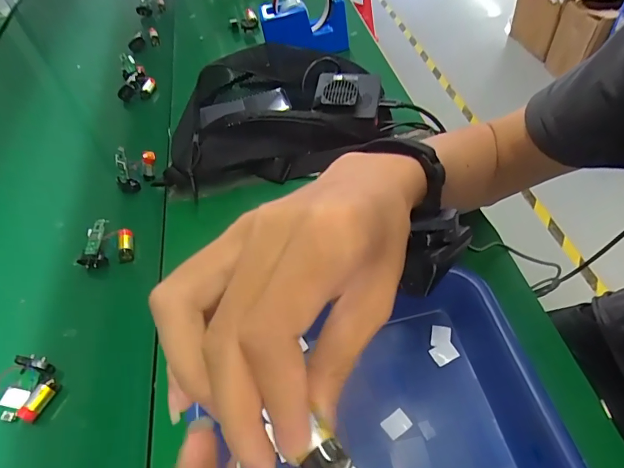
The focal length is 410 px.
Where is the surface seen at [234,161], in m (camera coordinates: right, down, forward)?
(-0.095, -0.088, 0.503)

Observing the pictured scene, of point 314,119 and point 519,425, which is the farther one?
point 314,119

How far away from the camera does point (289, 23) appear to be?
66.0 centimetres

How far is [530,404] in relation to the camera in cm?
28.5

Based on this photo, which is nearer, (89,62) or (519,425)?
(519,425)

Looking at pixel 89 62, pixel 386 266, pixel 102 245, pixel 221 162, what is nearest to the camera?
pixel 386 266

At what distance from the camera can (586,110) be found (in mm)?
273

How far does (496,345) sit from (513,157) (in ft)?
0.50

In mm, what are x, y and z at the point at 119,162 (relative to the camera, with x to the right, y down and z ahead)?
(-240, -90, 512)

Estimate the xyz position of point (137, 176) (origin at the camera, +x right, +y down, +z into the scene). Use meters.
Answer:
(-0.226, -0.075, 0.530)

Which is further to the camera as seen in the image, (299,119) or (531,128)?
(299,119)

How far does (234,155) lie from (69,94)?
35.96 inches

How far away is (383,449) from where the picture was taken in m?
0.30

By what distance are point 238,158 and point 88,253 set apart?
0.20 meters

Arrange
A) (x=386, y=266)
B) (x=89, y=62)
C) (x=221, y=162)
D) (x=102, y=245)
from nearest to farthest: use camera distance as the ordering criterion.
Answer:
1. (x=386, y=266)
2. (x=102, y=245)
3. (x=221, y=162)
4. (x=89, y=62)

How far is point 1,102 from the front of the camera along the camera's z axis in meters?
1.06

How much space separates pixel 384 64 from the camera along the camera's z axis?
0.77m

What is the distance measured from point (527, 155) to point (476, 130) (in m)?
0.05

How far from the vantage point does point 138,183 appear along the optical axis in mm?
530

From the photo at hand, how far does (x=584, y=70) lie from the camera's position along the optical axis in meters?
0.27

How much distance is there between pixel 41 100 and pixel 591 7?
6.302 feet

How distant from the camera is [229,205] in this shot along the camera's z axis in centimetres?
52.4

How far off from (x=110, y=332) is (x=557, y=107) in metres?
0.45
